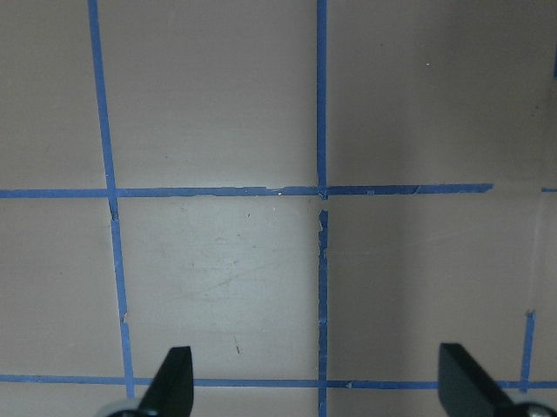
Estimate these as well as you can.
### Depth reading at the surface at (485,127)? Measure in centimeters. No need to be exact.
43

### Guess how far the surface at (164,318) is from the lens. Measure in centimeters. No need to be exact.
49

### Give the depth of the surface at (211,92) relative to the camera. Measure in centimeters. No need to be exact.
43

